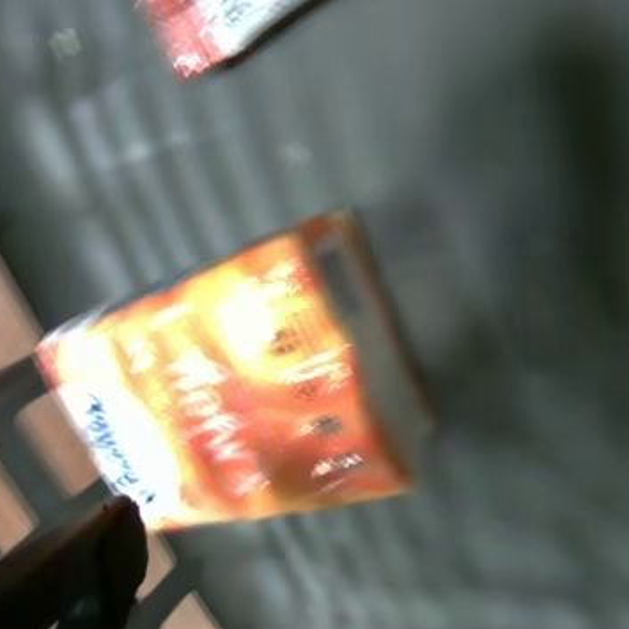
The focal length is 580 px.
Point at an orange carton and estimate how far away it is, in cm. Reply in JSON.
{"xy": [248, 380], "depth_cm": 10.8}
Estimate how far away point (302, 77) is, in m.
0.110
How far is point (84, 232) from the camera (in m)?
0.141
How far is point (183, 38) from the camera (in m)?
0.110
